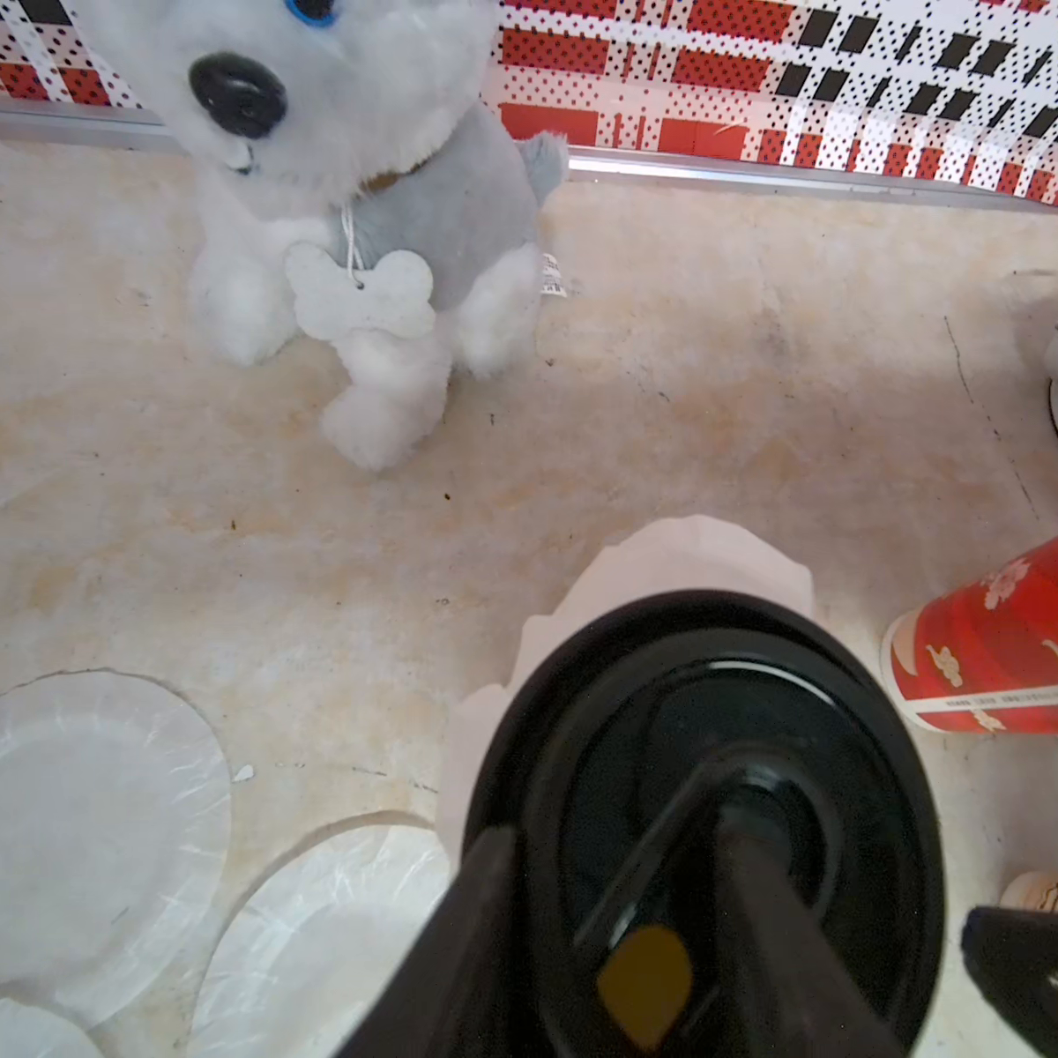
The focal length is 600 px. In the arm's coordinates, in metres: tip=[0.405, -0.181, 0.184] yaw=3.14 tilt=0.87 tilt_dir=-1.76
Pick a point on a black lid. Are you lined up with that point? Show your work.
Black lid: pixel (812, 696)
Where the gripper would land if lowered vertically: (614, 859)
Offset right in the image ~ 0.034 m
Offset up in the image ~ 0.023 m
Image right, in the arm's axes = (cos(yaw), sin(yaw)) = (cos(3.14), sin(3.14)) = (-1.000, 0.002)
Image up, in the arm's axes = (-sin(yaw), cos(yaw)) = (-0.002, -1.000)
Move = offset right * image right + offset up * image up = 0.034 * (-1.000, 0.002) + 0.023 * (-0.002, -1.000) = (-0.034, -0.023) m
New position = tip + move = (0.405, -0.181) + (-0.034, -0.023) = (0.371, -0.204) m
Distance to move = sqrt((-0.034)**2 + (-0.023)**2) = 0.041 m
Lined up (within 0.02 m)? 0.041 >= 0.02, so no
